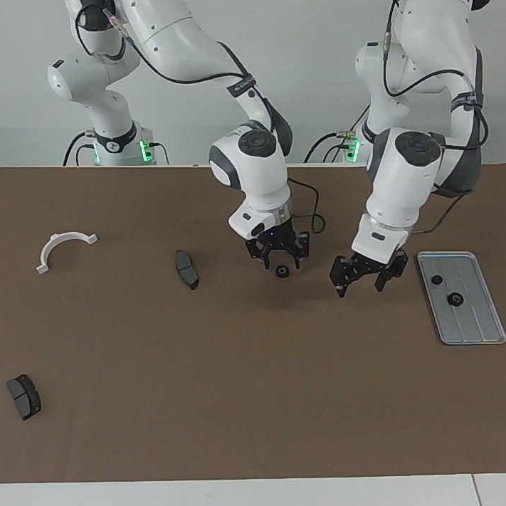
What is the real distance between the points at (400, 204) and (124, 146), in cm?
90.2
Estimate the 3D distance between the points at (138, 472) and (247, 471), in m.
0.195
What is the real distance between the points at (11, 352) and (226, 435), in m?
0.481
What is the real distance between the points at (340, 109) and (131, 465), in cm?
157.2
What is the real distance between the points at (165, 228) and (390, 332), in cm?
59.3
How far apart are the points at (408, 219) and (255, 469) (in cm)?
51.6
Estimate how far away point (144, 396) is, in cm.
85.9
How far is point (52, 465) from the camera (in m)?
0.785
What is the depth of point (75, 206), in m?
1.146
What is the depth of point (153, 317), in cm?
96.4
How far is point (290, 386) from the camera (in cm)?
87.7
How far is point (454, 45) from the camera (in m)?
0.718
